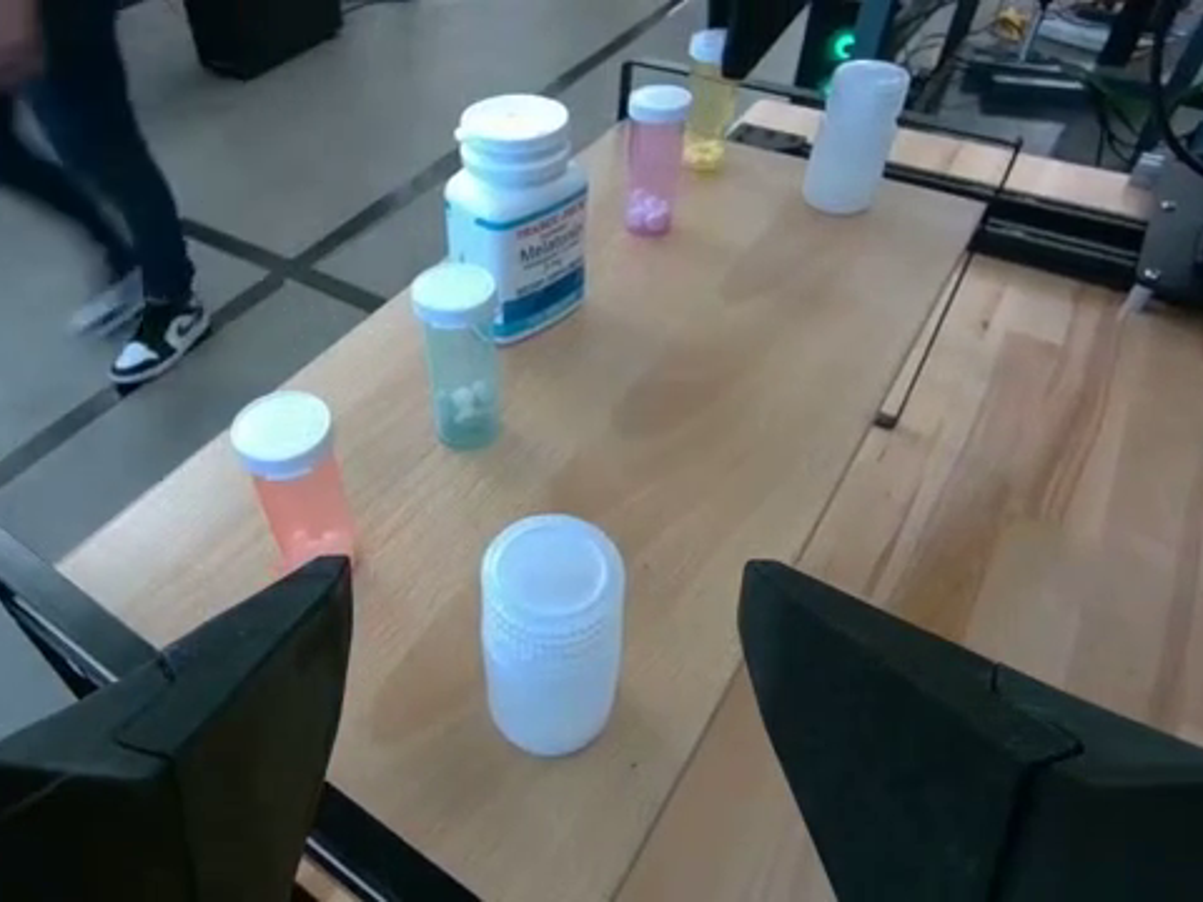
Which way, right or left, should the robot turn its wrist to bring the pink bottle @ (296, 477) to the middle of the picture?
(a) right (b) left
(b)
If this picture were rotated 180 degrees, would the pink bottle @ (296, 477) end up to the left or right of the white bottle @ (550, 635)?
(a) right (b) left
(a)
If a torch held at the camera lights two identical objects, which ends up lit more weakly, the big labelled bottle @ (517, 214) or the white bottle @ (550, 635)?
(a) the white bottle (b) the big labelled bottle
(b)
